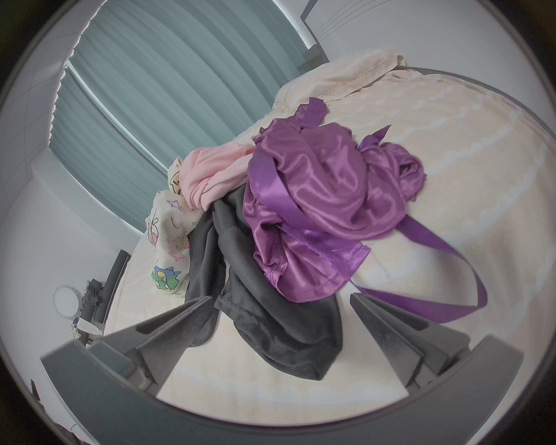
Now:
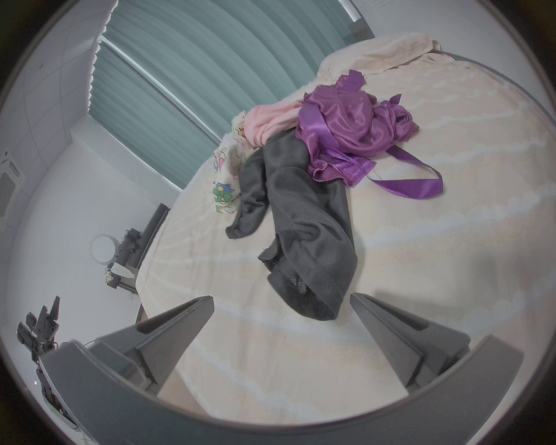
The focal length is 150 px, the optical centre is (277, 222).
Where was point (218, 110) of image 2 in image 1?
[173, 147]
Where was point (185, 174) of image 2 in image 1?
[144, 216]
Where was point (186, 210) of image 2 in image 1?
[141, 269]
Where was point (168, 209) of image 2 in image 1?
[128, 256]
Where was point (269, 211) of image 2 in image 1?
[225, 316]
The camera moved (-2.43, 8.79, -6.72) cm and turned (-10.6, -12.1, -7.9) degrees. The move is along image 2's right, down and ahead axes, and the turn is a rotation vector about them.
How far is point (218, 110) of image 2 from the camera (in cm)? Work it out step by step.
Same point in image 1: (173, 147)
Lens distortion: too large to triangulate
Depth ~ 132.5 cm
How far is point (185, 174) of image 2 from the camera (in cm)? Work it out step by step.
Same point in image 1: (144, 216)
Lens distortion: too large to triangulate
Depth ~ 228.0 cm
